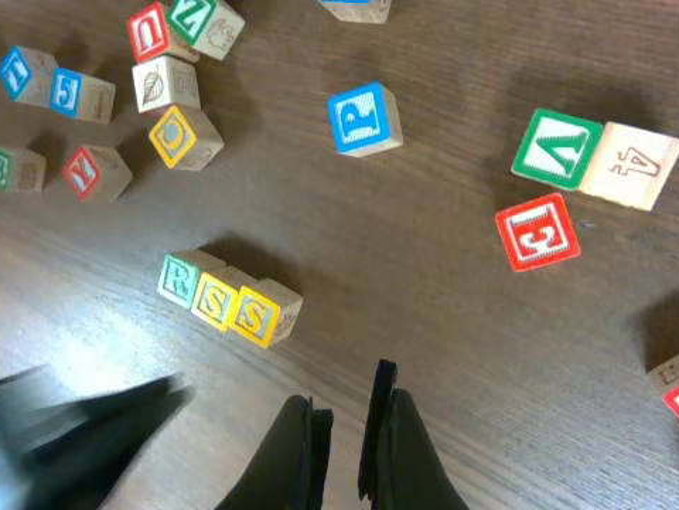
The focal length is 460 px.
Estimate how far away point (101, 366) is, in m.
0.392
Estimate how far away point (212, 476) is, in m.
0.355
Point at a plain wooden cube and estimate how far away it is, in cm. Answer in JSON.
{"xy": [638, 153], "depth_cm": 19.3}
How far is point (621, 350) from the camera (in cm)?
23.1
